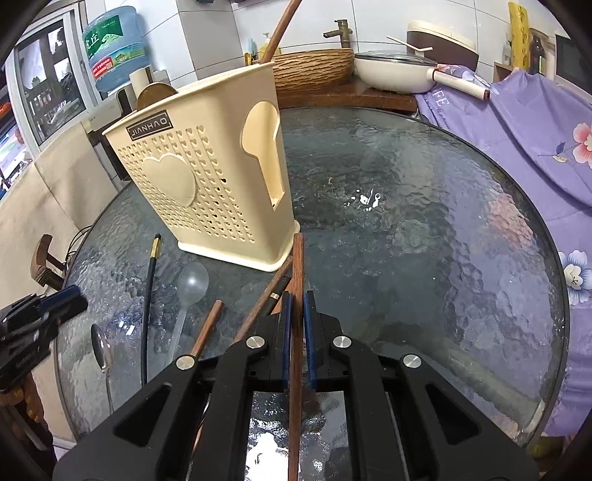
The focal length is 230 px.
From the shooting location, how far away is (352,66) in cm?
63.5

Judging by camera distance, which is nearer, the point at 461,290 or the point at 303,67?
the point at 461,290

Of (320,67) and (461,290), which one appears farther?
(320,67)

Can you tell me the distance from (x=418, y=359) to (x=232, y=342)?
138 mm

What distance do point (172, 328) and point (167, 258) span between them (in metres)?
0.091

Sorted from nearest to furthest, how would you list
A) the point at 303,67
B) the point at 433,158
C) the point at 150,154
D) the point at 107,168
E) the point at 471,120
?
the point at 150,154, the point at 433,158, the point at 471,120, the point at 303,67, the point at 107,168

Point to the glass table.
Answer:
(425,229)

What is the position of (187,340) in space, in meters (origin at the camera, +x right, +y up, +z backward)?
(-0.090, -0.085, -0.162)

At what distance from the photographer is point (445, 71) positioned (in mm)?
428

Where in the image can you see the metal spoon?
[101,346]

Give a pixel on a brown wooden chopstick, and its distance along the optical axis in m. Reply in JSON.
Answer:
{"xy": [296, 370], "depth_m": 0.108}

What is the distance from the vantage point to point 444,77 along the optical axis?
0.415 metres

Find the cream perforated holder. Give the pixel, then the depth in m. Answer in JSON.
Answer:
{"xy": [207, 177], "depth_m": 0.131}

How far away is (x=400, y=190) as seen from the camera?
9.68 inches

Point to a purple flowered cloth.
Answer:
(525, 140)

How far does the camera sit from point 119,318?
183 mm

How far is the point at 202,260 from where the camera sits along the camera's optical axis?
0.221m

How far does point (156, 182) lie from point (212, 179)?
0.206ft

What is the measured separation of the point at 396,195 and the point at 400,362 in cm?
21.8

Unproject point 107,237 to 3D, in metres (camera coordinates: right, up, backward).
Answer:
(-0.324, 0.003, -0.292)

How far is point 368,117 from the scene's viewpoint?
426 mm

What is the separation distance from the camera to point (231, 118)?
0.100 meters
